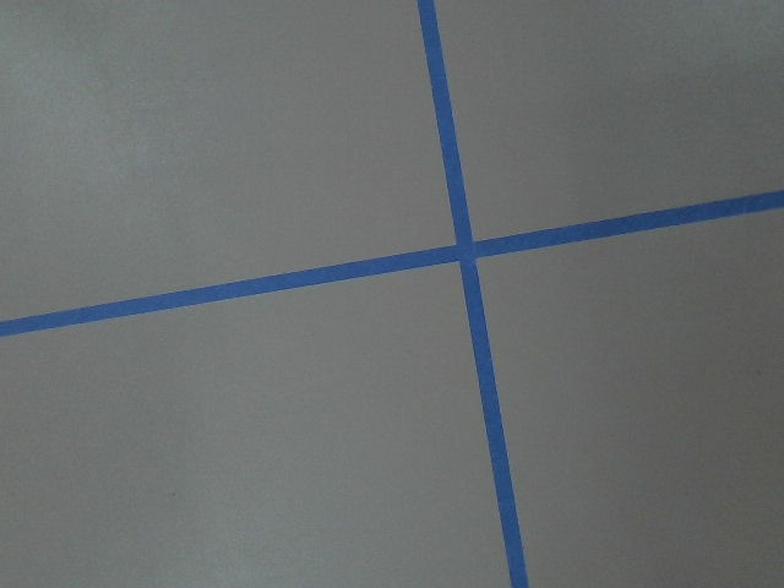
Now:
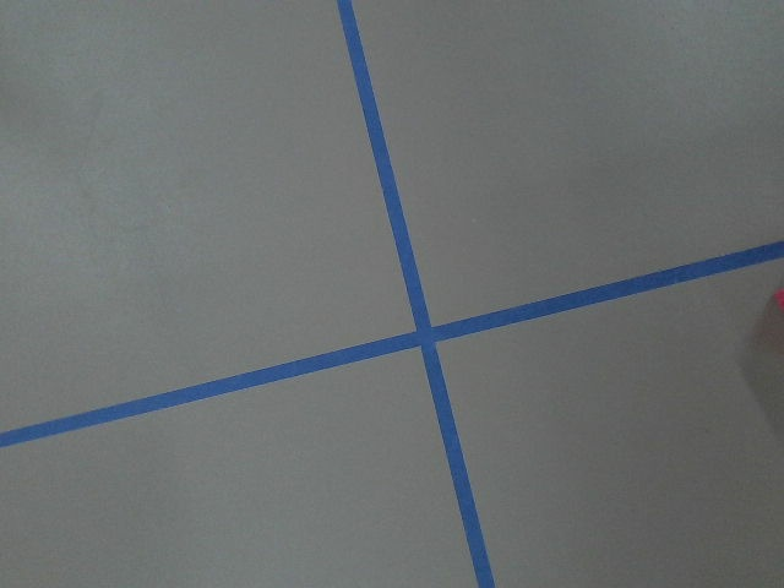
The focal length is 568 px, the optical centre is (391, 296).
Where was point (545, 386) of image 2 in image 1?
[590, 313]
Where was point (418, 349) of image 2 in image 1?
[456, 264]
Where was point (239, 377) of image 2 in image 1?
[262, 281]
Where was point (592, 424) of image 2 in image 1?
[636, 356]
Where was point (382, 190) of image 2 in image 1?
[432, 87]
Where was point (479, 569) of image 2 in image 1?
[502, 494]
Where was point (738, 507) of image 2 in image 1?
[779, 452]
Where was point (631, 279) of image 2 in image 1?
[695, 206]
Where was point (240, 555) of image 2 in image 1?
[254, 463]
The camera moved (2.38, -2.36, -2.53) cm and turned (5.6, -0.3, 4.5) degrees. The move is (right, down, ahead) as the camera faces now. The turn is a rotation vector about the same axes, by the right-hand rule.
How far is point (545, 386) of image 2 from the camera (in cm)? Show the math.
Match in image 1: (590, 313)
Lens distortion: small
Without the rotation = (590, 313) rotated by (-5.6, 0.3, -4.5) degrees = (598, 353)
Shift in x = 598 - 545 = 53 px
Pixels from centre = 598 - 391 = 207 px
Depth = (focal length * move right - pixels from centre * move ahead) / shift = (568 * 2.38 - 207 * (-2.53)) / 53 = (1351.84 - (-523.71)) / 53 = 1875.55 / 53 = 35.4 cm
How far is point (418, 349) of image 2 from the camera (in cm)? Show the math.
Match in image 1: (456, 264)
Lens distortion: small
Without the rotation = (456, 264) rotated by (-5.6, 0.3, -4.5) degrees = (458, 314)
Shift in x = 458 - 418 = 40 px
Pixels from centre = 458 - 391 = 67 px
Depth = (focal length * move right - pixels from centre * move ahead) / shift = (568 * 2.38 - 67 * (-2.53)) / 40 = (1351.84 - (-169.51)) / 40 = 1521.35 / 40 = 38.0 cm
